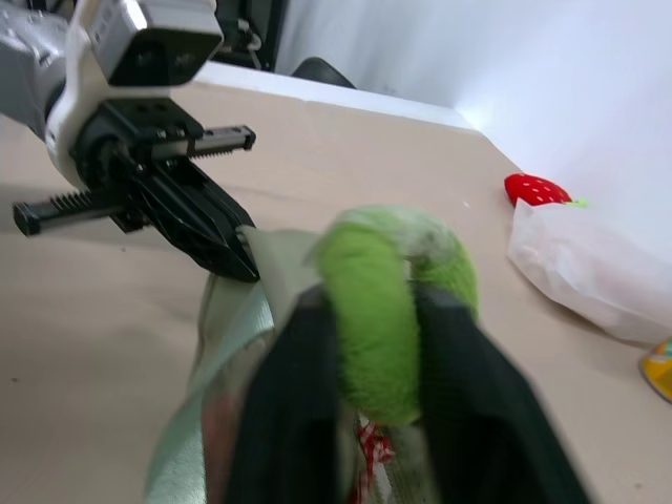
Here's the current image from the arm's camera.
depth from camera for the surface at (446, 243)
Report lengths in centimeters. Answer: Approximately 10.3 cm
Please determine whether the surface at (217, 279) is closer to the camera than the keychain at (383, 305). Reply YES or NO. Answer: NO
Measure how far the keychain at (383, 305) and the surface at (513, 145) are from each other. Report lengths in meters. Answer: Approximately 0.776 m
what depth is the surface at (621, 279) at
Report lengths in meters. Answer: Approximately 0.407 m
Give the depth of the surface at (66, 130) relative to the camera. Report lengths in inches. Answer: Approximately 7.5 in
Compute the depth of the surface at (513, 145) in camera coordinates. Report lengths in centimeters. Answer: Approximately 75.1 cm
